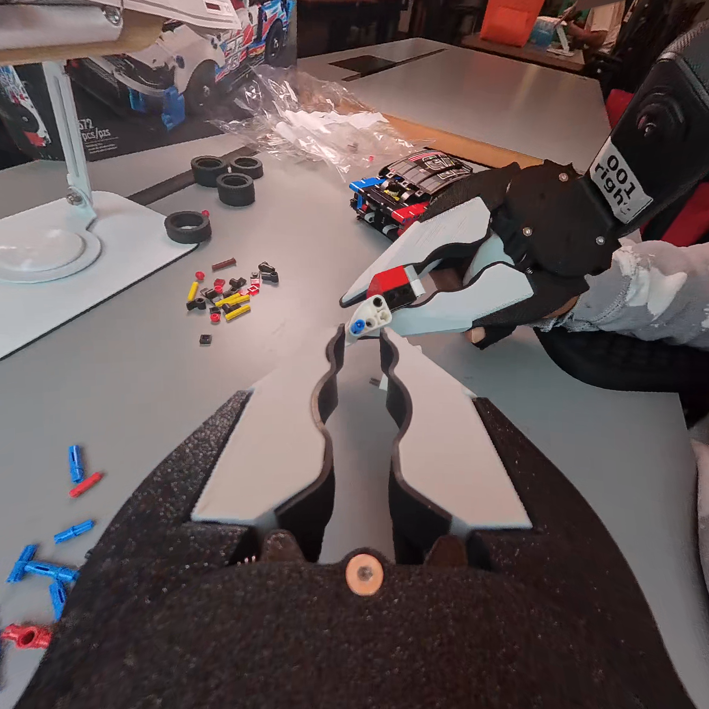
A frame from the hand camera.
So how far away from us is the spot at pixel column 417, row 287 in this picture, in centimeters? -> 17.0cm.
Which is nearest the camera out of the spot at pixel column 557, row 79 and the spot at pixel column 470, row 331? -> The spot at pixel column 470, row 331.
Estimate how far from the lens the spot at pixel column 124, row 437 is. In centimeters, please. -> 21.1cm.
